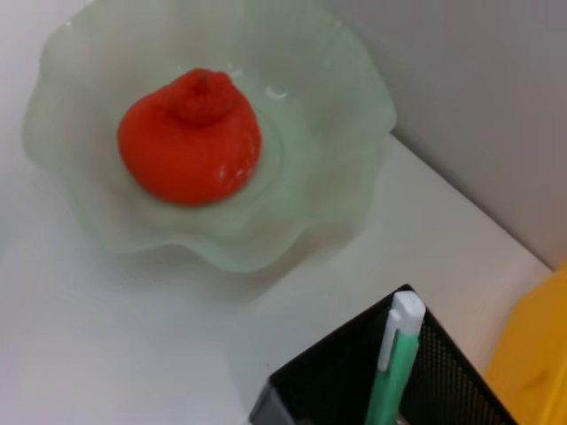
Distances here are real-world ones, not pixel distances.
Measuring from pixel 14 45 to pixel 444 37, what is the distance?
299mm

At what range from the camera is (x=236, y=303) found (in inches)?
12.79

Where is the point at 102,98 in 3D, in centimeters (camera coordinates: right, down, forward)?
(-12.1, -7.5, 35.0)

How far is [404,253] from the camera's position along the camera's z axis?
35.6cm

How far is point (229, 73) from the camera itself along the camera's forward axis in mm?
398

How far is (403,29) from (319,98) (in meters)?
0.071

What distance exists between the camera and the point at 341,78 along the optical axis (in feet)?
1.198

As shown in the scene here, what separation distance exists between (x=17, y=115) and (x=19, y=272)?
0.114 metres

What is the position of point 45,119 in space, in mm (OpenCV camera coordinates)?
(-139, -54, 309)

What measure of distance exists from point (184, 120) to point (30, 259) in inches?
4.86

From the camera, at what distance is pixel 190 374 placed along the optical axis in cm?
30.2

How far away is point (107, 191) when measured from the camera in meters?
0.319

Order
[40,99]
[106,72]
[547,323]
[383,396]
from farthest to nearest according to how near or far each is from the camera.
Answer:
[106,72]
[40,99]
[547,323]
[383,396]

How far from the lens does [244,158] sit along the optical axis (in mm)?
331

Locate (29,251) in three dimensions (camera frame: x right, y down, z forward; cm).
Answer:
(-15.5, 2.2, 32.3)

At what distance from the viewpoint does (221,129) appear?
0.318 meters

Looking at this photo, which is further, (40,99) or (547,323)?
(40,99)

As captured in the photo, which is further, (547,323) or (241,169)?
(241,169)

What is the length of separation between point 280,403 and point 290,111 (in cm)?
23.9

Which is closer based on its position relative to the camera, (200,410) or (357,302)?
(200,410)

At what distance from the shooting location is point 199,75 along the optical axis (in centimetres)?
30.4

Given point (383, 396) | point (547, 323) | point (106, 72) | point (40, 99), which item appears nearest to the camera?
point (383, 396)

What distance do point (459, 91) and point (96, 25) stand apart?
9.15 inches
